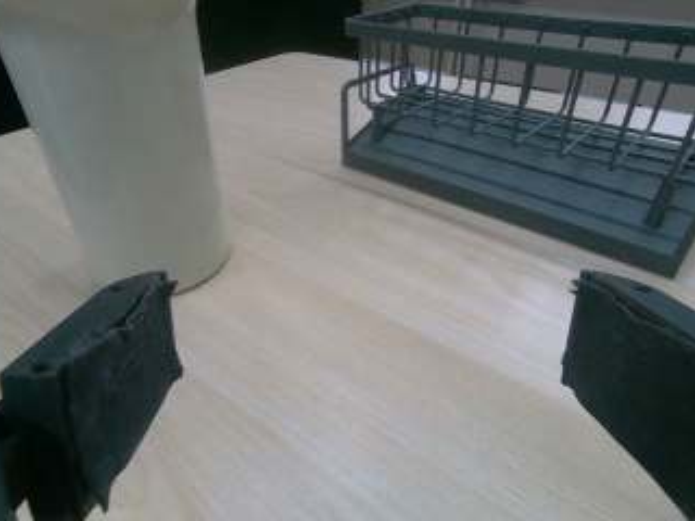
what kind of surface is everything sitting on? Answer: it's a flat tabletop with a pale, light wood grain look.
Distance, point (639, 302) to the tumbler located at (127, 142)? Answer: It's about 7.4 inches.
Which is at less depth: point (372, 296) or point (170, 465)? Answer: The closer one is point (170, 465).
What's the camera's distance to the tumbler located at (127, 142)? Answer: Looks like 7.6 inches.
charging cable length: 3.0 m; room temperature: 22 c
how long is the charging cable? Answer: 3.0 m
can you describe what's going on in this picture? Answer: two dark, worn gripper fingers reach in from the lower left and right corners, open over a pale wood-look table. a whitish, cup-like container stands on the left, and a dark wire rack with a flat base sits at the back right. the space between the fingers is empty.
